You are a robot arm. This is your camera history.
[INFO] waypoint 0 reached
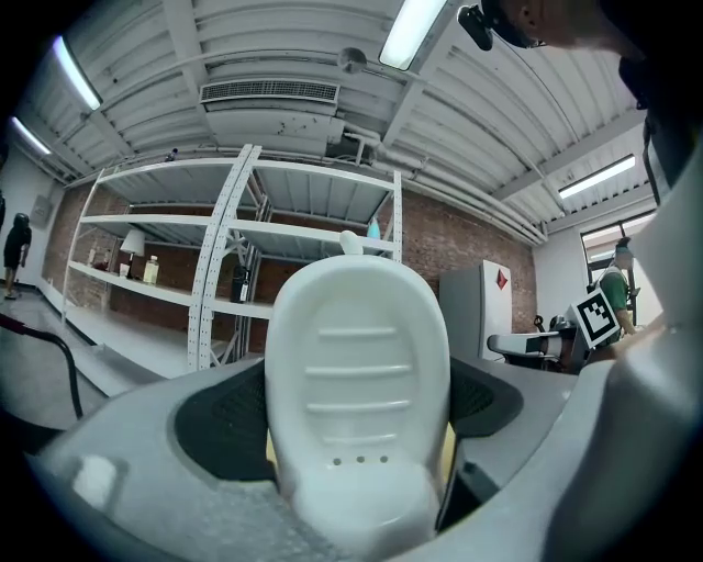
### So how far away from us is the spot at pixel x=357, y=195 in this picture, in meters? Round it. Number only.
1.1

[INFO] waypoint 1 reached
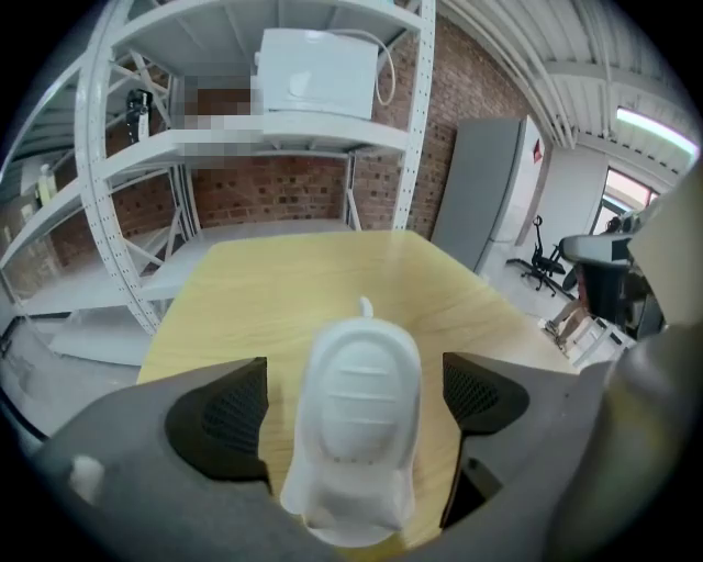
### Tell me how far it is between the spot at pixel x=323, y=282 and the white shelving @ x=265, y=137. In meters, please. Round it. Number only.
0.4

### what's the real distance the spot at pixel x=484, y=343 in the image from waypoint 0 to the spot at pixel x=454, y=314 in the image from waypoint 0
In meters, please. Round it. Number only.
0.4

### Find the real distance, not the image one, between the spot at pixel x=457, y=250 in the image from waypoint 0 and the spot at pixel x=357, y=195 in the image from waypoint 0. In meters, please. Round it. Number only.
1.5

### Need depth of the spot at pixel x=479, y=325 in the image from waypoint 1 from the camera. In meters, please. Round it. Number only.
0.2

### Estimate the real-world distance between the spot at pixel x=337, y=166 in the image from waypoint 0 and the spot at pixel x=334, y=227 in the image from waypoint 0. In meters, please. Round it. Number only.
0.7

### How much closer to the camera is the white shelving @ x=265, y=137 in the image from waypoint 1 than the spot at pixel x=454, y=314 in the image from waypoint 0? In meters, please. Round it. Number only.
1.1

